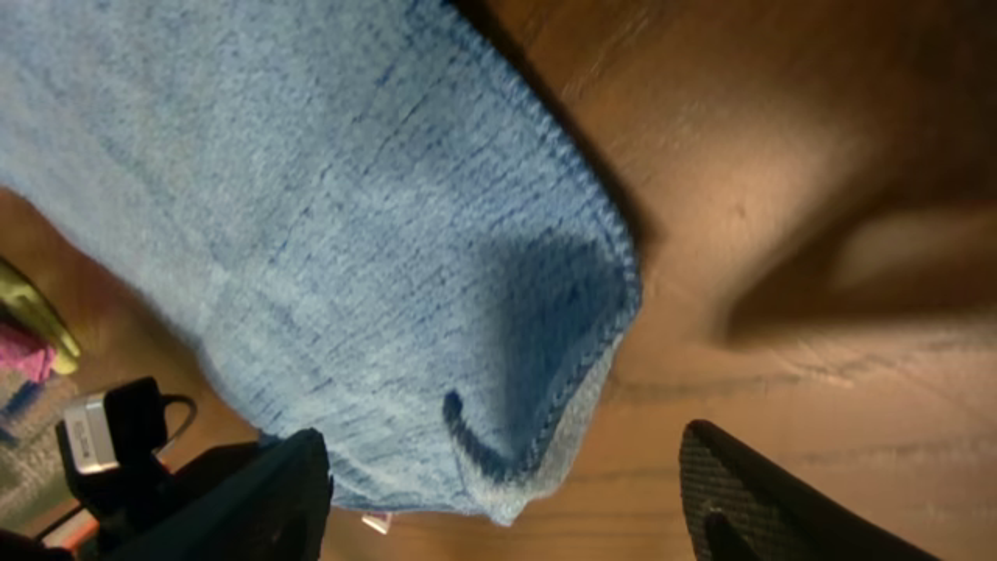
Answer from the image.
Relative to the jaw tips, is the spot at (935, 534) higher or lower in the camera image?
Lower.

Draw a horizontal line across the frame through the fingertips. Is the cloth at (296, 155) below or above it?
Above.

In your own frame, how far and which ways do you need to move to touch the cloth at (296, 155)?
0.050 metres left, 0.047 metres up, 0.056 metres forward.

